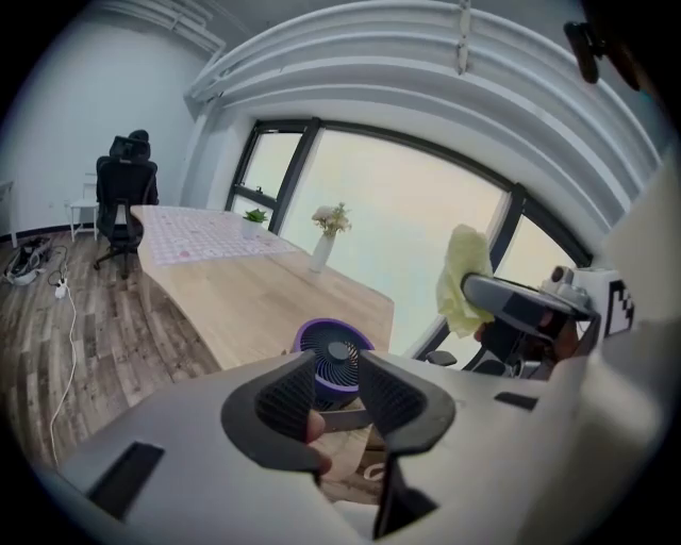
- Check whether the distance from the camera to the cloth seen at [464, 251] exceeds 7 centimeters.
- Yes
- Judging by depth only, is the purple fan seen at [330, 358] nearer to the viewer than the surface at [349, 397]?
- No
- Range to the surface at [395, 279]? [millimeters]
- The surface at [395, 279] sits about 1153 millimeters away.
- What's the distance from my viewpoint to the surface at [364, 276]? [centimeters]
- 124.1 centimeters, roughly.
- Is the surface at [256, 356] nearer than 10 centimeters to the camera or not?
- No
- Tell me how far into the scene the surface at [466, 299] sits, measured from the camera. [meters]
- The camera is 0.127 meters from the surface at [466, 299].
